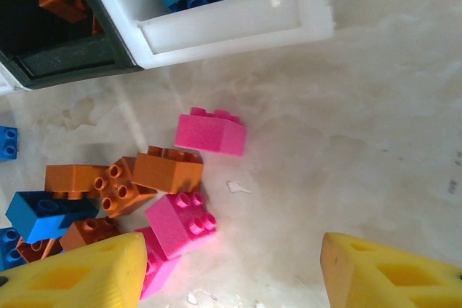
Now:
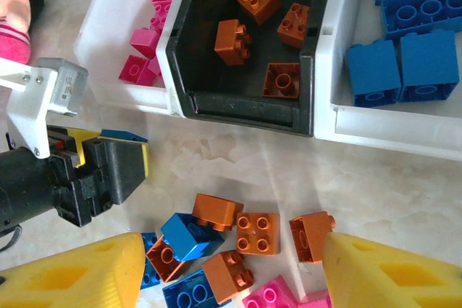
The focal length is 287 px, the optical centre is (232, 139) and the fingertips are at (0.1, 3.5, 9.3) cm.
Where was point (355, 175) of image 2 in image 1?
[205, 101]
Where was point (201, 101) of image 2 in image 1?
[29, 64]
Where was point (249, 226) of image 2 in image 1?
[106, 184]
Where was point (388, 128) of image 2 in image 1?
[201, 29]
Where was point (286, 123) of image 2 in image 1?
[111, 61]
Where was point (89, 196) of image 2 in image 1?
out of view
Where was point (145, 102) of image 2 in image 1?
out of view
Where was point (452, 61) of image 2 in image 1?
out of view
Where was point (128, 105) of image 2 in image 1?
out of view
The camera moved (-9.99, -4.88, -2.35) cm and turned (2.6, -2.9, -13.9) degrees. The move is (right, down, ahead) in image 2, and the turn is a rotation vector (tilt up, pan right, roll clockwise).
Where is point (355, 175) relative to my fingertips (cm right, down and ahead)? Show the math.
Same point in image 1: (205, 101)
Lens distortion: small
With the camera's turn undone = (205, 101) rotated by (-2.6, 2.9, 13.9) degrees = (228, 111)
Shift in x = 228 − 355 = -127 px
Pixels from centre = 228 − 232 = -4 px
Depth = (focal length × move right − pixels from centre × move ahead) ÷ shift = (287 × (-9.99) − (-4) × (-2.35)) ÷ (-127) = (-2867.13 − 9.4) ÷ (-127) = -2876.53 ÷ (-127) = 22.6 cm
Right of the camera = (x − centre x) × depth ÷ focal length = (355 − 232) × 22.6 ÷ 287 = 9.7 cm
Down from the camera = (y − centre y) × depth ÷ focal length = (175 − 139) × 22.6 ÷ 287 = 2.8 cm
From the fingertips = (right, down, depth) − fingertips = (9.7, 2.8, 22.6) − (0.1, 3.5, 9.3) = (9.6, -0.7, 13.3) cm
Between the fingers? no
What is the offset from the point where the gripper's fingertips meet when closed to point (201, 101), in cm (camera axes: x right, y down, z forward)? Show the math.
Same point in image 1: (29, 64)
Lens distortion: small
With the camera's turn undone = (29, 64) rotated by (-2.6, 2.9, 13.9) degrees = (74, 37)
Shift in x = 74 − 201 = -127 px
Pixels from centre = 74 − 232 = -158 px
Depth = (focal length × move right − pixels from centre × move ahead) ÷ shift = (287 × (-9.99) − (-158) × (-2.35)) ÷ (-127) = (-2867.13 − 371.3) ÷ (-127) = -3238.43 ÷ (-127) = 25.5 cm
Right of the camera = (x − centre x) × depth ÷ focal length = (201 − 232) × 25.5 ÷ 287 = -2.8 cm
Down from the camera = (y − centre y) × depth ÷ focal length = (101 − 139) × 25.5 ÷ 287 = -3.4 cm
From the fingertips = (right, down, depth) − fingertips = (-2.8, -3.4, 25.5) − (0.1, 3.5, 9.3) = (-2.9, -6.9, 16.2) cm
Between the fingers? no
